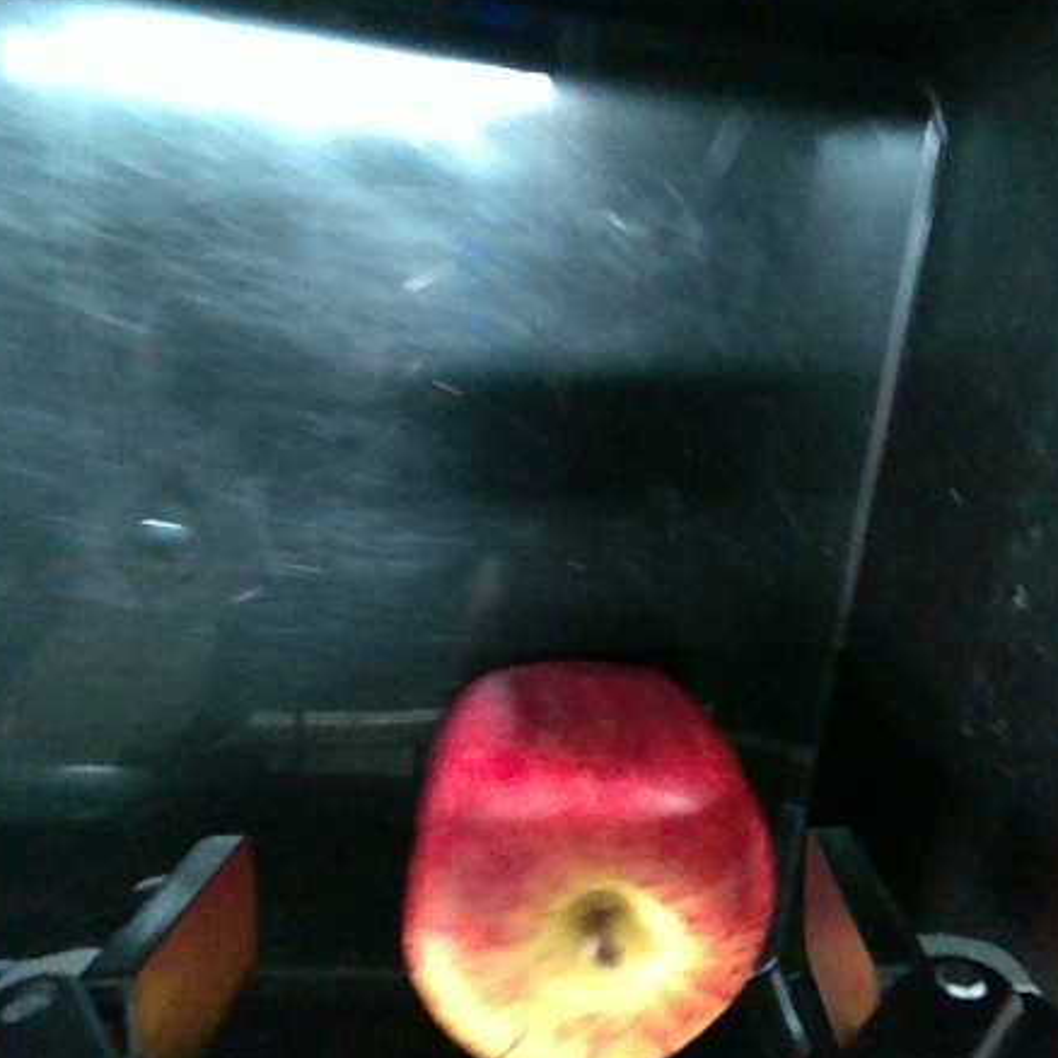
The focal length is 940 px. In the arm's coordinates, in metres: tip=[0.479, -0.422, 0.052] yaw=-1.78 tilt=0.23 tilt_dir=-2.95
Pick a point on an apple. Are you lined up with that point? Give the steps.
Apple: at (588, 863)
Where the gripper would land: (535, 852)
Offset right in the image ≈ 0.008 m
Offset up in the image ≈ 0.004 m
Image right, in the arm's axes = (cos(yaw), sin(yaw)) = (cos(-1.78), sin(-1.78)) = (-0.208, -0.978)
Image up, in the arm's axes = (-sin(yaw), cos(yaw)) = (0.978, -0.208)
Move = offset right · image right + offset up · image up = 0.008 · (-0.208, -0.978) + 0.004 · (0.978, -0.208) = (0.002, -0.009) m
New position = tip + move = (0.479, -0.422) + (0.002, -0.009) = (0.481, -0.431) m
Length of the move = √(0.002² + (-0.009)²) = 0.009 m
Lined up (within 0.02 m)? 0.009 < 0.02, so yes
